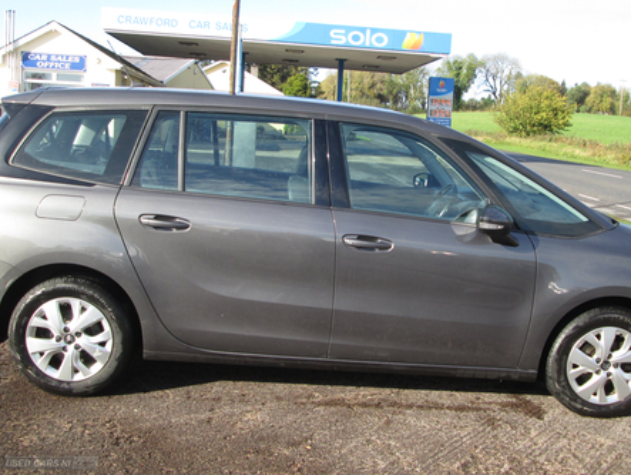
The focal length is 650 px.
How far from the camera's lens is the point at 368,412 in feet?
12.2

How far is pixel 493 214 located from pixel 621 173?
2649 cm

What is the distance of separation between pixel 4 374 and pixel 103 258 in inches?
44.2

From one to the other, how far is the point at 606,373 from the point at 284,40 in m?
24.1

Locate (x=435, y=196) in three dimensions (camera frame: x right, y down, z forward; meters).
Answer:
(0.72, -0.25, 3.84)

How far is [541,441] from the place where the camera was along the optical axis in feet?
11.4

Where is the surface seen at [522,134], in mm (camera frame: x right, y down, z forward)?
(18015, -8945, 55462)

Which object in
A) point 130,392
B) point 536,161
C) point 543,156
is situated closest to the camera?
point 130,392

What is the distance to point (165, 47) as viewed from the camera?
102ft

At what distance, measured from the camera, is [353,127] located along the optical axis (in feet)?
12.6

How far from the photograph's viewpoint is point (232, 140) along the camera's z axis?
3.87m

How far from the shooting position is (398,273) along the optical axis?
3.59 meters

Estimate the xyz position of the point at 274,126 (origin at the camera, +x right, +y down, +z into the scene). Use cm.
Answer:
(-24, -66, 384)

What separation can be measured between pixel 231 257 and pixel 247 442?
3.21 feet

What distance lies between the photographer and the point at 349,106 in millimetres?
4116

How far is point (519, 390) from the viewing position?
4.15 m

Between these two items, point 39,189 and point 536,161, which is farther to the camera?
point 536,161

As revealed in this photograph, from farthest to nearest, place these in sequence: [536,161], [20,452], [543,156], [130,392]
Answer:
[543,156] → [536,161] → [130,392] → [20,452]

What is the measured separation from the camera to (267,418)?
11.9 ft

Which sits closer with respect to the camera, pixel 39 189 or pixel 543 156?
pixel 39 189

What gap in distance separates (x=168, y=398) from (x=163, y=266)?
2.62ft

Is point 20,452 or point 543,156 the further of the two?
point 543,156

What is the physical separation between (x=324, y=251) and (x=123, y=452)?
1.42 meters
